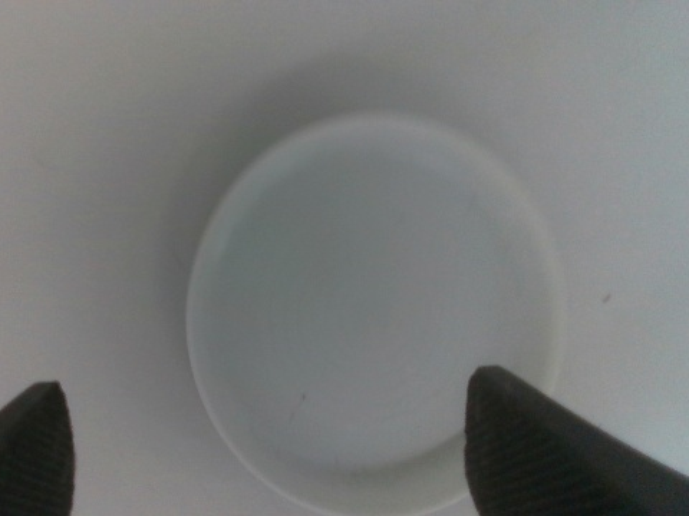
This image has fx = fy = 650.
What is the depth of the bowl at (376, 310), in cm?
34.1
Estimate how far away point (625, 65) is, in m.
0.374
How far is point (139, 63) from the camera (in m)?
0.327
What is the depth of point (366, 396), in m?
0.326
